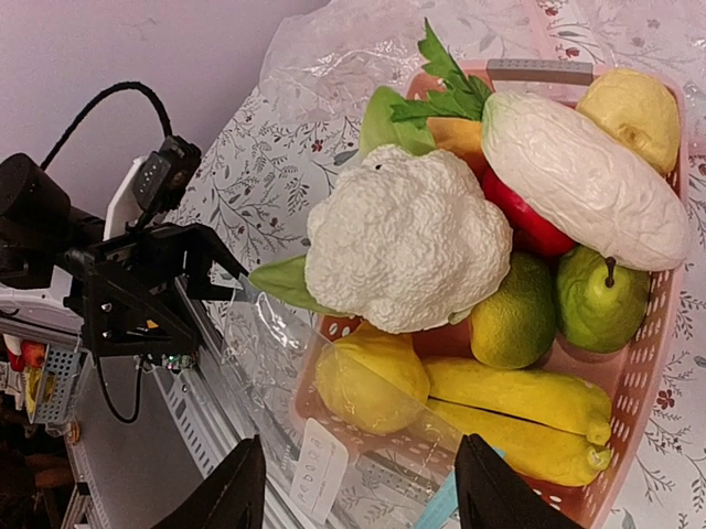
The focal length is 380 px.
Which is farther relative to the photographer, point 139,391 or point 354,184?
point 139,391

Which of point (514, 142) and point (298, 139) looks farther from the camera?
point (298, 139)

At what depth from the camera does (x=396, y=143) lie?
0.23 metres

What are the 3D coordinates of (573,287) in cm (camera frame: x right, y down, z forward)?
(12.3, 1.4, 18.8)

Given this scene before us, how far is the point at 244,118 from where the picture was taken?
548mm

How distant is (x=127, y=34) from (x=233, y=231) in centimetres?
36.4

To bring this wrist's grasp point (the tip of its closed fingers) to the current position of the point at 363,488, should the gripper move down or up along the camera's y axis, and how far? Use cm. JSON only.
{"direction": "down", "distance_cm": 9.0}

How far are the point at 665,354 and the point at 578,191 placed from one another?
0.09 metres

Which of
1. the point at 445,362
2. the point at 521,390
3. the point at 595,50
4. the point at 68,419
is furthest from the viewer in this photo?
the point at 68,419

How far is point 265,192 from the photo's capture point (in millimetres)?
459

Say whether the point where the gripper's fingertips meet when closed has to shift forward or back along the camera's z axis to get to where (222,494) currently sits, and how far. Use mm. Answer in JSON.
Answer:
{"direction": "back", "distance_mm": 29}

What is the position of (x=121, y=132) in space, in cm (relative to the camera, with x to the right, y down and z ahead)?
(-38.1, -21.2, 50.9)

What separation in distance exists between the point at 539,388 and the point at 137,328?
0.868 ft

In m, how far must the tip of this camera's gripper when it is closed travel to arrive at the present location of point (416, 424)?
0.14

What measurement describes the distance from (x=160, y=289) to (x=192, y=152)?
0.421ft

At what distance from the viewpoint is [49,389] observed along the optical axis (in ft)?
1.88

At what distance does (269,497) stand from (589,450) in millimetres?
307

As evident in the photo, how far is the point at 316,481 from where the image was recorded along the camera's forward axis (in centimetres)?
23.0

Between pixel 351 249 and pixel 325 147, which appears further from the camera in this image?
pixel 325 147

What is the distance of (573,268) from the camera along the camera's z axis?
0.20 m

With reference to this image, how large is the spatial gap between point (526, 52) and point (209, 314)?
1.564 feet

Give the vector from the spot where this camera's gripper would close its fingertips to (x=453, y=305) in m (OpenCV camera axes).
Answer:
(0.051, -0.029, 0.101)

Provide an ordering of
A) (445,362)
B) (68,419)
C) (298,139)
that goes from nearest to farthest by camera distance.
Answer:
(445,362) → (298,139) → (68,419)

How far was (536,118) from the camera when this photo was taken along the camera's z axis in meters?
0.15

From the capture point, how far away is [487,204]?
192mm

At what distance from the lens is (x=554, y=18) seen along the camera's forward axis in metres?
0.31

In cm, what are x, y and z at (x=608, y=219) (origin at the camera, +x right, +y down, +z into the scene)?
(11.1, -1.9, 13.9)
